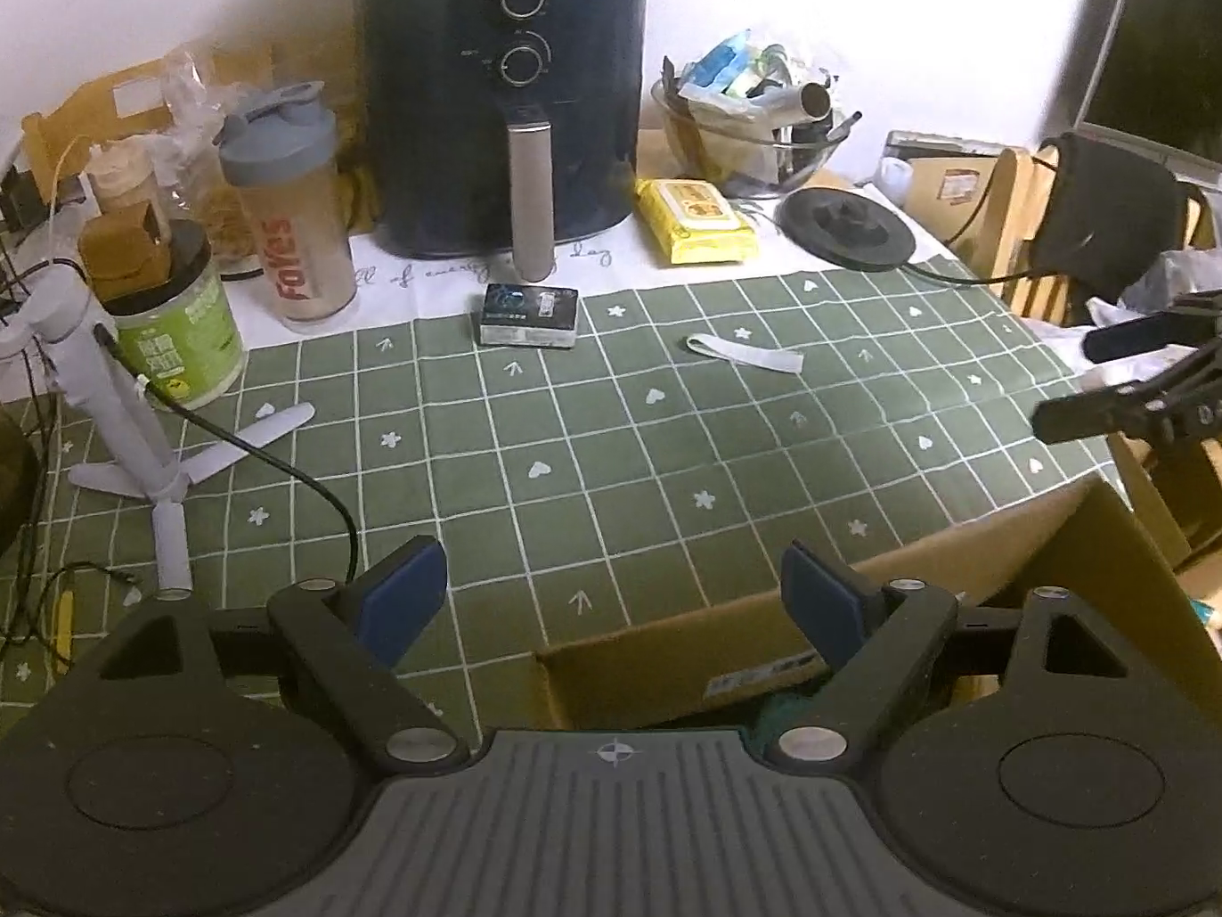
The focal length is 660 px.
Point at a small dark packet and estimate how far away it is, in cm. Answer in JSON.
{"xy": [529, 317], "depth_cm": 50.0}
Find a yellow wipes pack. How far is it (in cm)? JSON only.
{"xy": [694, 219], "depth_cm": 59.3}
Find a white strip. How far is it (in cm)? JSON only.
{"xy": [745, 353], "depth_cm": 52.3}
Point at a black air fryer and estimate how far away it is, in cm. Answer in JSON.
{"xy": [514, 88], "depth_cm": 46.6}
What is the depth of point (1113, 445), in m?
0.554
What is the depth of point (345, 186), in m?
0.670
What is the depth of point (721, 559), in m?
0.396
